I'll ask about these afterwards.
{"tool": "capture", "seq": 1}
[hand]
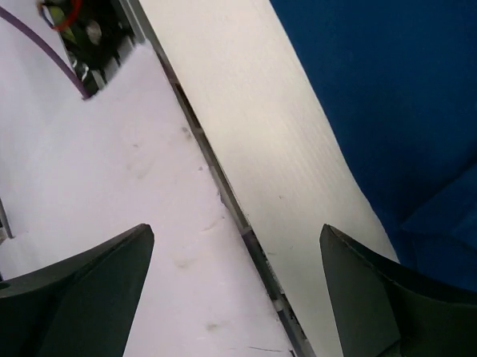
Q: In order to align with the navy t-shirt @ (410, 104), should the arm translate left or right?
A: Right.
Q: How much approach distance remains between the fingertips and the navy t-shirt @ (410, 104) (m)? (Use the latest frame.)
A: 0.068 metres.
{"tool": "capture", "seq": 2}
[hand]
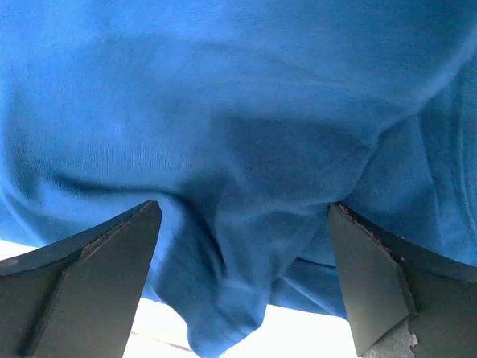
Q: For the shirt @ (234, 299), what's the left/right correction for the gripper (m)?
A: Left by 0.006 metres.
